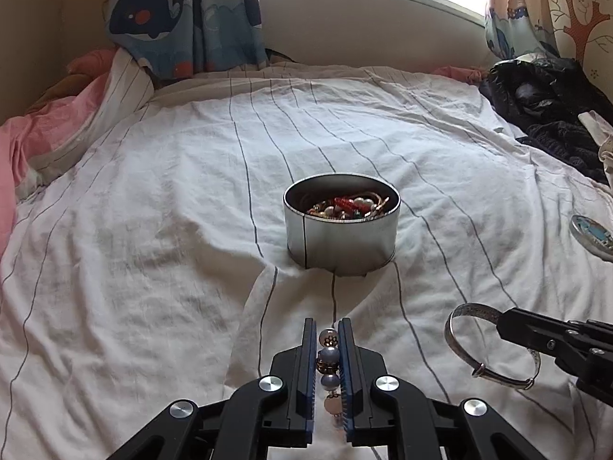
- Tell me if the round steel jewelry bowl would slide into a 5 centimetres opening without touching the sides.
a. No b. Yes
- a
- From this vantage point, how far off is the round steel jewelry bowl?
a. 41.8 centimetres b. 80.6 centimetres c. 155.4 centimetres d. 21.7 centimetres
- d
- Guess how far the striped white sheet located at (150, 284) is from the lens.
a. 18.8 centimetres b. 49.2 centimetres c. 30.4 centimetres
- a
